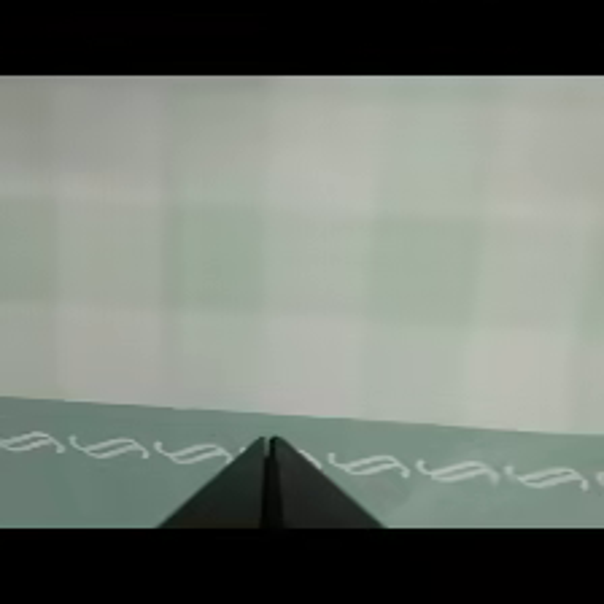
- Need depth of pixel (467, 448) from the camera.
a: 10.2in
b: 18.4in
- a
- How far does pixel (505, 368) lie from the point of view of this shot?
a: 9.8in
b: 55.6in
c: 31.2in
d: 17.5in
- a
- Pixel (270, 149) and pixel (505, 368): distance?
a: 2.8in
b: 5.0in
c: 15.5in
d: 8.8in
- b
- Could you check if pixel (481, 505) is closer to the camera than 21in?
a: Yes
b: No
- a
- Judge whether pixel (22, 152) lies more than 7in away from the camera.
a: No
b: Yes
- b
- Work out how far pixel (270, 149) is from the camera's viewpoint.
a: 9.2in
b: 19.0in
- a
